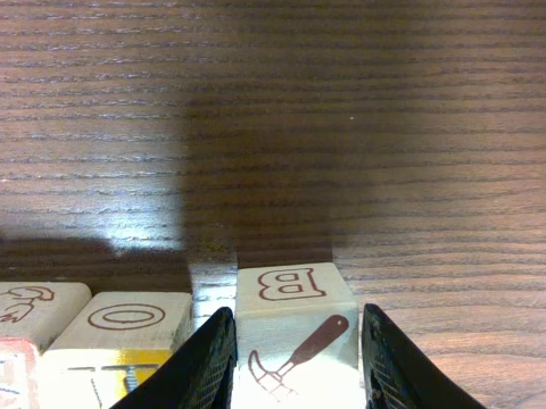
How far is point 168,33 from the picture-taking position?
0.334 feet

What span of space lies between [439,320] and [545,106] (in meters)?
0.08

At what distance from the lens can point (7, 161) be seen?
10.6cm

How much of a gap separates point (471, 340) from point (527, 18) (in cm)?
10.7

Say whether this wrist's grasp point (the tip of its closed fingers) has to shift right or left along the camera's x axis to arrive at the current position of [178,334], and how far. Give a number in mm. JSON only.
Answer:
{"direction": "left", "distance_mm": 29}

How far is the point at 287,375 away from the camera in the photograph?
88 mm

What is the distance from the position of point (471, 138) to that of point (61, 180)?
123mm

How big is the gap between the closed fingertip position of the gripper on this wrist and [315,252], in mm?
30

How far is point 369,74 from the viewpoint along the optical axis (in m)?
0.11

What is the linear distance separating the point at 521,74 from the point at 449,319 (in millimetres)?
84

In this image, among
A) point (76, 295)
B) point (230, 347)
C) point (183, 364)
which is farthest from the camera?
point (76, 295)

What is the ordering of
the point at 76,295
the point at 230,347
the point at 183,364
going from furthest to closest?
the point at 76,295
the point at 230,347
the point at 183,364

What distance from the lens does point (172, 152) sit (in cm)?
10.8

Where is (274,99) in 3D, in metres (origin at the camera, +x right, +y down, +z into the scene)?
(0.001, -0.030, 0.107)

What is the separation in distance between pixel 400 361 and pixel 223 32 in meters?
0.09

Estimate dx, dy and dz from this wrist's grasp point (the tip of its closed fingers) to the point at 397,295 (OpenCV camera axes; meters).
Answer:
(0.037, -0.004, 0.027)

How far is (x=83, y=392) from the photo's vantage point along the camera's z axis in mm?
87

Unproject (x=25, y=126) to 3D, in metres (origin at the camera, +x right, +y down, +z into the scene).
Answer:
(-0.068, -0.021, 0.104)

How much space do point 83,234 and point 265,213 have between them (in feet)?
0.18

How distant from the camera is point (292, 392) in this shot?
0.291ft

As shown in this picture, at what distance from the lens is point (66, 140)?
105 millimetres

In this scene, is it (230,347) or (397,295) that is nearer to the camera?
(230,347)

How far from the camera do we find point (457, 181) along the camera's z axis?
11.5 cm

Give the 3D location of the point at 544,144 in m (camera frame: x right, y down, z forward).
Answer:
(0.088, -0.019, 0.114)

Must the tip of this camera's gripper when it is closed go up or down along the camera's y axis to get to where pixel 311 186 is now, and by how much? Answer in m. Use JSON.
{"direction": "up", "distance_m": 0.040}
